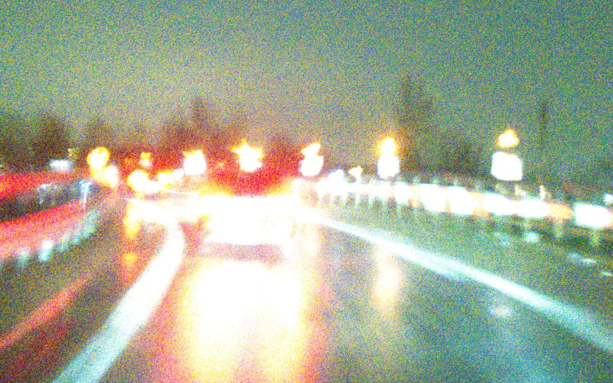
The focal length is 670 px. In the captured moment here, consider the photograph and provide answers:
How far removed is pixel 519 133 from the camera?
16.6 m

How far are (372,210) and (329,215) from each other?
694 centimetres

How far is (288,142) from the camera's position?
32.1 metres

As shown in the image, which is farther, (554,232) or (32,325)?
(554,232)

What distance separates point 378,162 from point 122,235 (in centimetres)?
1095

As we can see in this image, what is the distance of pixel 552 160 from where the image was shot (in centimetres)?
1636

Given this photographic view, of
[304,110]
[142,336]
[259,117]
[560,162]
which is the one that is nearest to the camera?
[142,336]

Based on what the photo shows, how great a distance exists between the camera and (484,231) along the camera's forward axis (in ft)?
58.0

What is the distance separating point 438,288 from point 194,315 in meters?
3.61

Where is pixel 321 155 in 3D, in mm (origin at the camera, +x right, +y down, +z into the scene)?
(708, -1651, 31972)

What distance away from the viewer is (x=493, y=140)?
16565mm

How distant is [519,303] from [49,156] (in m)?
61.9

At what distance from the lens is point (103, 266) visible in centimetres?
1087

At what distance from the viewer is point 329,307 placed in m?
8.26

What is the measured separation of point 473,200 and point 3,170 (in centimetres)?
6531

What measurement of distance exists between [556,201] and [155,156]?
42.1m

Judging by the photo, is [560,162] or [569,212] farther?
[560,162]

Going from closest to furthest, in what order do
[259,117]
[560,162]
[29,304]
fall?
[29,304], [560,162], [259,117]

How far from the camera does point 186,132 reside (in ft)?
150

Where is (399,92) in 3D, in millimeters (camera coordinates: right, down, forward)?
(3397, -3438, 24084)

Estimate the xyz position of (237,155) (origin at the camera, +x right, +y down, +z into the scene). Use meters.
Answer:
(-4.03, -2.01, 39.14)

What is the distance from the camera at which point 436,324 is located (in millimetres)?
7292

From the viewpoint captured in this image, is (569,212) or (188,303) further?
(569,212)
